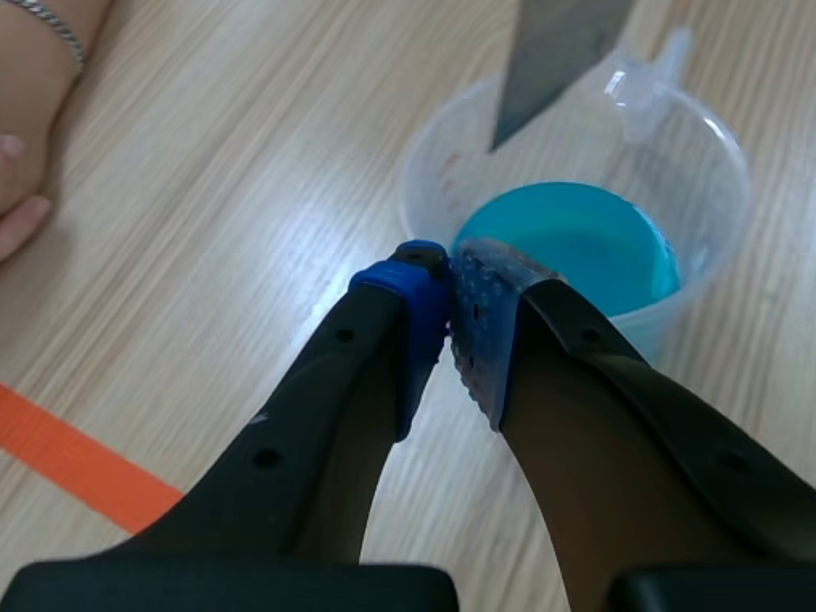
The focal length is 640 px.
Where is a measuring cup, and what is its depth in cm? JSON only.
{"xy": [625, 131], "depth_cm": 20.8}
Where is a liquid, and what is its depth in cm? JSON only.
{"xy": [581, 231], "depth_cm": 23.9}
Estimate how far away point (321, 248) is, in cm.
28.2
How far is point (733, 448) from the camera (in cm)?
6.6
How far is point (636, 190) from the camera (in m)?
0.22
